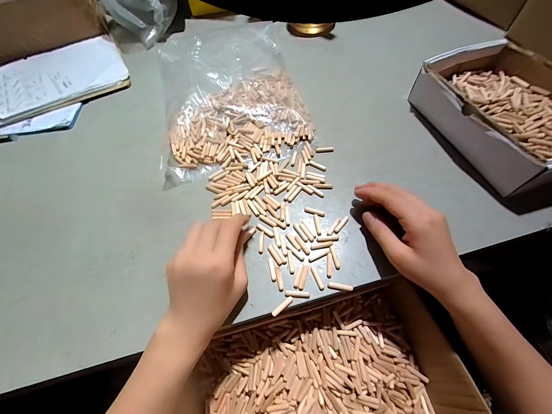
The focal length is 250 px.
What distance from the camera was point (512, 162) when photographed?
32.9 centimetres

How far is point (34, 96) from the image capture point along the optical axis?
0.517 meters

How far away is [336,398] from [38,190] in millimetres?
561

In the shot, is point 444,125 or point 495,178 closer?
point 495,178

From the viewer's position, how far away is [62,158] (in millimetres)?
441

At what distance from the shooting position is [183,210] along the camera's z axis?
0.372m

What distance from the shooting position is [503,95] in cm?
41.7

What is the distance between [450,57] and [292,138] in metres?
0.304

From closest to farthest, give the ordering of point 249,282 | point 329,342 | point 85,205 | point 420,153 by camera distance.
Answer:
point 249,282
point 329,342
point 85,205
point 420,153

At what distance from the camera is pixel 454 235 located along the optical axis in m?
0.367

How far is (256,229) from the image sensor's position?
1.133 ft

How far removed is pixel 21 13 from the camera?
1.758 feet

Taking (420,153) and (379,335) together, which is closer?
(379,335)

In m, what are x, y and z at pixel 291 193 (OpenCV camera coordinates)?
(0.024, -0.020, 0.373)

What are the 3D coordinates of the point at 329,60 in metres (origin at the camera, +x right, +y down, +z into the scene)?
(0.120, -0.332, 0.556)

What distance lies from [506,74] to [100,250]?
74.8 centimetres

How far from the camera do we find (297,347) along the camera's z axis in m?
0.347

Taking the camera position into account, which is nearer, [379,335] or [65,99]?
[379,335]

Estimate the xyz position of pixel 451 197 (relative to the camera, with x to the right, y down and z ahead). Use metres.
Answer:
(0.275, -0.014, 0.385)

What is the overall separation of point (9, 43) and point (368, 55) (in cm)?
84.6

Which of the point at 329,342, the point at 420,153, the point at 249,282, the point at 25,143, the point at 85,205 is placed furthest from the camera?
the point at 25,143

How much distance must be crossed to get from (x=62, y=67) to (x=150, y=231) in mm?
521

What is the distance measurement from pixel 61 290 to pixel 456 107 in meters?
0.612
